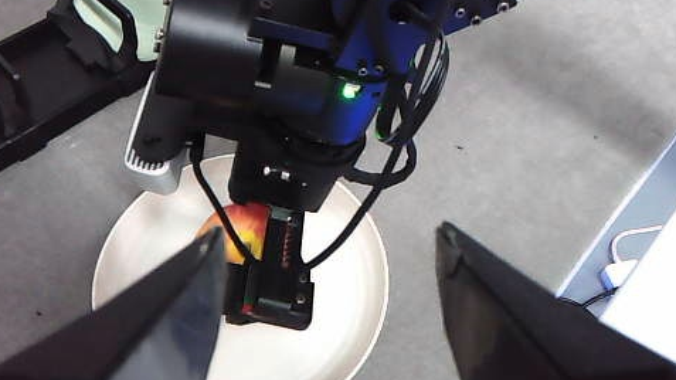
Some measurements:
> Is the plate seen at (272, 373) on the left or right of the gripper as seen in the photo?
left
> Looking through the gripper camera, what's the vertical distance between the gripper's aim line and the plate seen at (272, 373) in inches? Digits only. Count down as positive.
+9.2
> In this picture, how far from the camera is the plate seen at (272, 373) in inches? Digits only.
16.6
